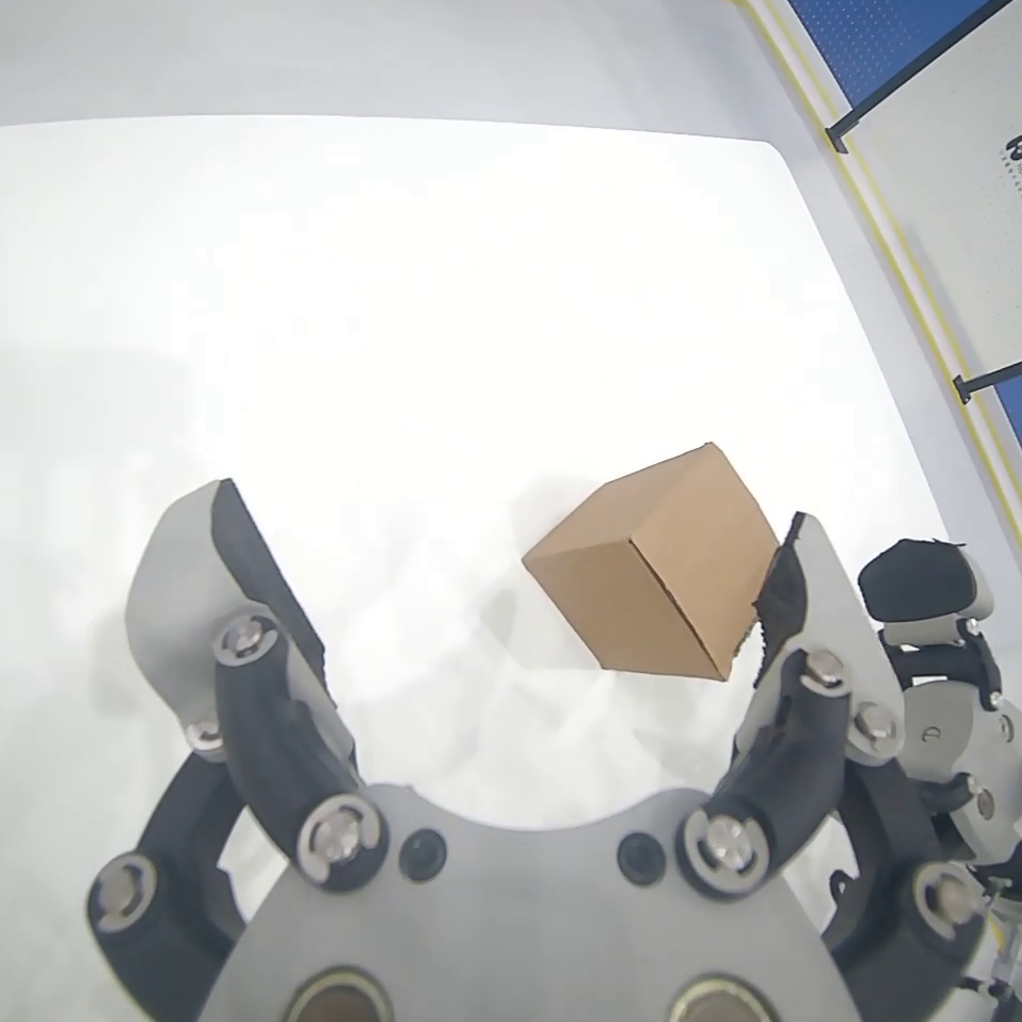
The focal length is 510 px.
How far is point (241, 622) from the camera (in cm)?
7.6
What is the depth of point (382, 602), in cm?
22.5
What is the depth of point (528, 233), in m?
0.323
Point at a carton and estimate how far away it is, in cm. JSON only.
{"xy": [653, 574], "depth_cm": 20.7}
